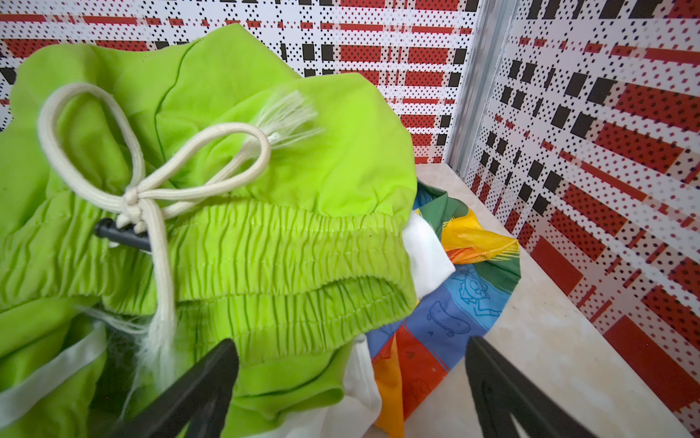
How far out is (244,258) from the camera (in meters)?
0.109

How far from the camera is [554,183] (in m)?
0.314

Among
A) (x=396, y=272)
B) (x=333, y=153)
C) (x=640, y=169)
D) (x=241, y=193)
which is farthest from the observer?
(x=640, y=169)

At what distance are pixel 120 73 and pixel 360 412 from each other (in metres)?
0.256

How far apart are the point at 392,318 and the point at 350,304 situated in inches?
0.79

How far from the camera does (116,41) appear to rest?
0.365m

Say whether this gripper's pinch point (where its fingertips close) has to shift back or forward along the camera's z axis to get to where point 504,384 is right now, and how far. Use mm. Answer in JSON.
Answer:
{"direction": "back", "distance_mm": 24}

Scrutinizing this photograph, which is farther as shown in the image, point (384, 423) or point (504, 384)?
point (384, 423)

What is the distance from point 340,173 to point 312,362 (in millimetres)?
96

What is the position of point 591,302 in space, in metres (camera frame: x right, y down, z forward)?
(0.270, 0.094, 0.278)

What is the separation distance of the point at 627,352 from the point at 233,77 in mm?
422

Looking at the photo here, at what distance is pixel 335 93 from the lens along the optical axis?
0.545ft

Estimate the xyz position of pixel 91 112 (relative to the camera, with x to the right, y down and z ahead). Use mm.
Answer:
(-128, -46, 119)

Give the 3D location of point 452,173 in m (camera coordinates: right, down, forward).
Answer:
(0.180, -0.069, 0.449)

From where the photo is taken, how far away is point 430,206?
18.7cm

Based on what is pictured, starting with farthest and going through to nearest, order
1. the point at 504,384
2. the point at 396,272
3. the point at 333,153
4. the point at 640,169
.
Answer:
the point at 640,169 > the point at 333,153 > the point at 396,272 > the point at 504,384

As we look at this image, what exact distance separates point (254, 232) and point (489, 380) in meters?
0.107

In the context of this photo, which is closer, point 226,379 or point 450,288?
point 226,379

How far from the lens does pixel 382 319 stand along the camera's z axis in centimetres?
11.1

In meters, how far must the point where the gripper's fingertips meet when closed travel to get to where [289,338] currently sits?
0.033

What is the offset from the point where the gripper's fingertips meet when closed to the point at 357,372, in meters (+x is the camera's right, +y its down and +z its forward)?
(0.003, 0.046, 0.066)

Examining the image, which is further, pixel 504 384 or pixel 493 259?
pixel 493 259

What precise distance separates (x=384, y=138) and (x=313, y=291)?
103 mm

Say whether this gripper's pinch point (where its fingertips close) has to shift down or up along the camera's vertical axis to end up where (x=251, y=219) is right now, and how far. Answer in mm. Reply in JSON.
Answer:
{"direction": "up", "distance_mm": 48}

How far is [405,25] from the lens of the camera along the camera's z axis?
1.281 feet

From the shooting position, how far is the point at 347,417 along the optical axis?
15.2cm

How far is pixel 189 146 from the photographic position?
4.00 inches
